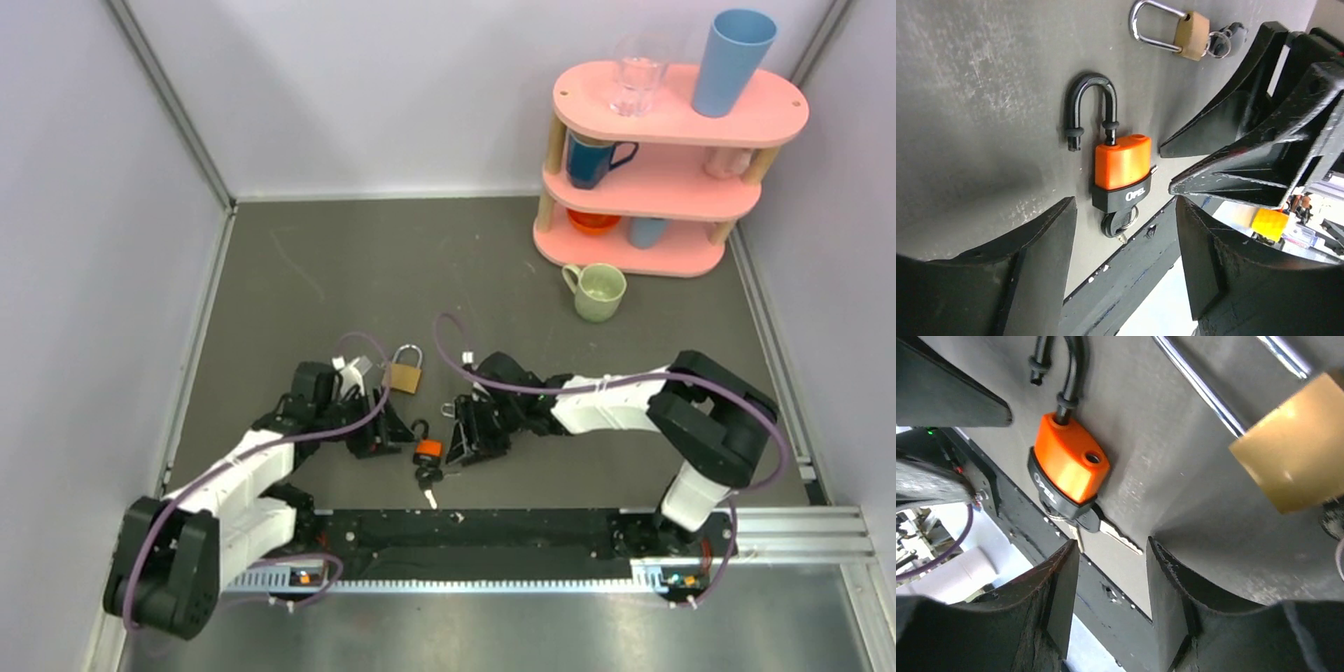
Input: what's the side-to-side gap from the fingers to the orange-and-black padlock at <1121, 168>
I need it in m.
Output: 0.002 m to the left
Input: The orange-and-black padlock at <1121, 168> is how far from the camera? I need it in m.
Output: 0.168 m
